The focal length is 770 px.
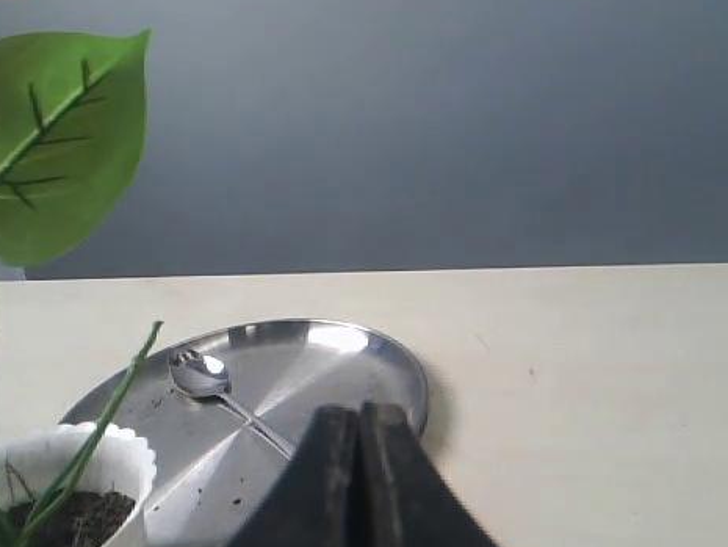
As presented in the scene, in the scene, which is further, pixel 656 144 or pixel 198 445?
pixel 656 144

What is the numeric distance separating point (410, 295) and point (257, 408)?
203 millimetres

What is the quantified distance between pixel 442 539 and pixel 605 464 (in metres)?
0.398

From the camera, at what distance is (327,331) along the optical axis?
0.622 meters

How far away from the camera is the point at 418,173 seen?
0.970 m

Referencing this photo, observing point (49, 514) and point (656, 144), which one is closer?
point (49, 514)

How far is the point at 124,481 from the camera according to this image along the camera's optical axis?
390mm

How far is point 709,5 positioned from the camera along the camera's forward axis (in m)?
0.800

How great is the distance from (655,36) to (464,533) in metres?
0.850

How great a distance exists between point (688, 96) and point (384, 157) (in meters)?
0.356

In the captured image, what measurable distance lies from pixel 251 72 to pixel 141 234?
31.0 cm

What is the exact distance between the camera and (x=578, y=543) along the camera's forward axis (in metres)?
0.397

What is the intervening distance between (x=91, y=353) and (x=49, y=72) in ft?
1.400

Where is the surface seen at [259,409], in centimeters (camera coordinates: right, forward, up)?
(-7.4, 54.8, -9.6)

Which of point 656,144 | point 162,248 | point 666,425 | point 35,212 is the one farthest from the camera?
point 162,248

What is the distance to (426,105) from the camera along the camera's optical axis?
3.052 feet

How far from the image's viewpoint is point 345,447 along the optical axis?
100 mm

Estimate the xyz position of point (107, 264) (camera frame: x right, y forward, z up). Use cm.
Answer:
(-38.8, 116.8, 1.4)

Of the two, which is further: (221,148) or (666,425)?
(221,148)

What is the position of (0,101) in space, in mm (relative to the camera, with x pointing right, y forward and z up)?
(-133, 282, 63)

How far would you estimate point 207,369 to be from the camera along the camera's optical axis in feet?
1.931

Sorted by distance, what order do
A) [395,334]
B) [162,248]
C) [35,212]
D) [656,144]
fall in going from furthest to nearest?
[162,248] → [656,144] → [395,334] → [35,212]

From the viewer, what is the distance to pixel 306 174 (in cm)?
101.6
